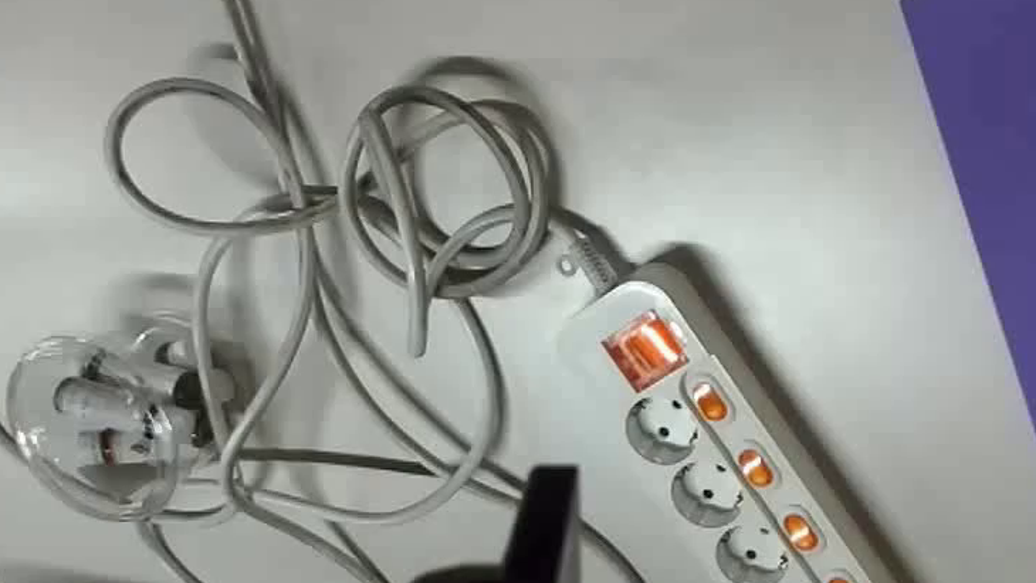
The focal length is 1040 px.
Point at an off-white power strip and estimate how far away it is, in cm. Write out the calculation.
Position in the image: (750, 509)
Edges: (704, 567), (826, 482)
Size in the image = √((826 - 704)² + (567 - 482)²) = 149 px
True size ≈ 7.9 cm
Distance from the camera = focal length · true size / size in the image = 1040 · 7.9 / 149 = 55.1 cm
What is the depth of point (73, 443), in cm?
62.6
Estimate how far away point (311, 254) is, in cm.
58.1
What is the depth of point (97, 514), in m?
0.666
